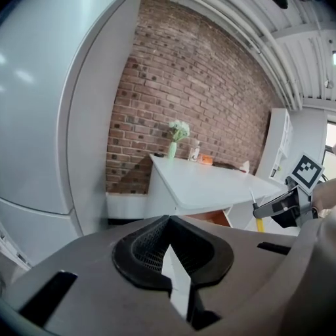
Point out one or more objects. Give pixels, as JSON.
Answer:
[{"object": "yellow handle", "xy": [259, 224]}]

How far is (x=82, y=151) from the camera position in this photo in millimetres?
245

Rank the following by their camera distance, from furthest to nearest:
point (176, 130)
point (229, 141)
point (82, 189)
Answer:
point (229, 141), point (176, 130), point (82, 189)

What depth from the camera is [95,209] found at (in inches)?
16.76

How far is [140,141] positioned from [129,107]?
26.3 centimetres

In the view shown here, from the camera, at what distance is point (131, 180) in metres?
0.813

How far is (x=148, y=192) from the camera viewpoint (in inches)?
30.67

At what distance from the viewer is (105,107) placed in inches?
15.11

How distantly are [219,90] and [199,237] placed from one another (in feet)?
3.904

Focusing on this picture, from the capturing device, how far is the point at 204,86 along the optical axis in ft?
2.350

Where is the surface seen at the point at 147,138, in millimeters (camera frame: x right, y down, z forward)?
(-159, -226, 739)

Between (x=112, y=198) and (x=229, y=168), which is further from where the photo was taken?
(x=229, y=168)

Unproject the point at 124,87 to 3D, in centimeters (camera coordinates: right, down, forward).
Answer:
(-30.7, -56.8, 55.4)

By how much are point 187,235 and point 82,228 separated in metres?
0.377

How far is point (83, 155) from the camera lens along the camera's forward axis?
0.258 metres

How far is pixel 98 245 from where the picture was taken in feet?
0.152

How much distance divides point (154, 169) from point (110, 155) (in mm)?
362

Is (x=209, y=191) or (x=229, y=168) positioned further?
(x=229, y=168)
